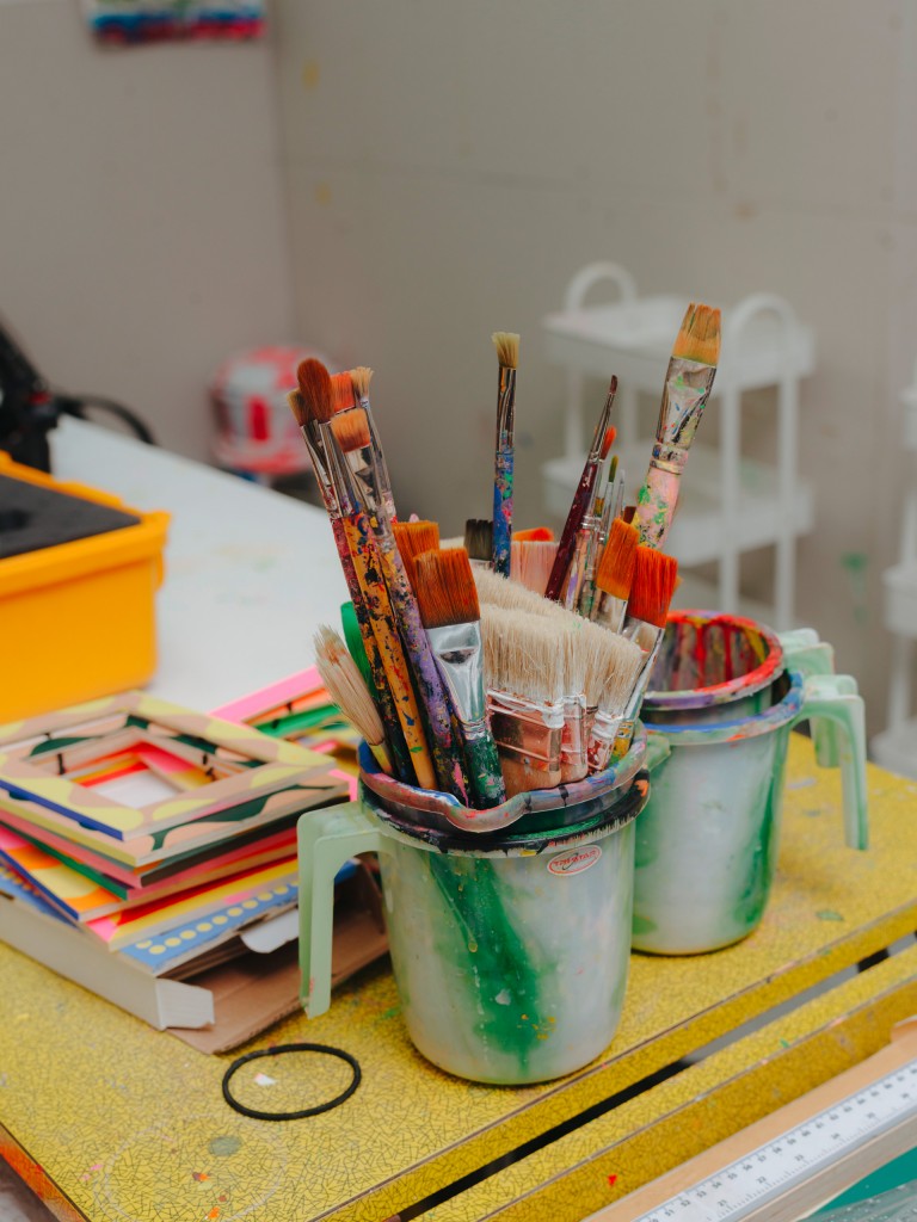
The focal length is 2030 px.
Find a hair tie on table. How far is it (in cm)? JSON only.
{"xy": [278, 1053], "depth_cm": 92.9}
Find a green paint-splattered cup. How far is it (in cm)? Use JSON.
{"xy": [488, 931], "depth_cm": 84.6}
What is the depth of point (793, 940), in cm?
99.5
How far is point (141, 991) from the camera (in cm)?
94.5
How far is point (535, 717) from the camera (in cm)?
82.7
